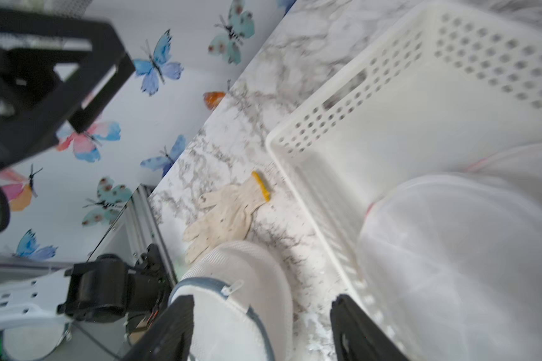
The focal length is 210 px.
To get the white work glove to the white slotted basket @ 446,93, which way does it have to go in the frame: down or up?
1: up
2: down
1
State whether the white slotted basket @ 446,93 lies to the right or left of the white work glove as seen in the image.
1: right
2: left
1
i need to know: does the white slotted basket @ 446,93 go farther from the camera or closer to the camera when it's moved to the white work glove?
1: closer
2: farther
2
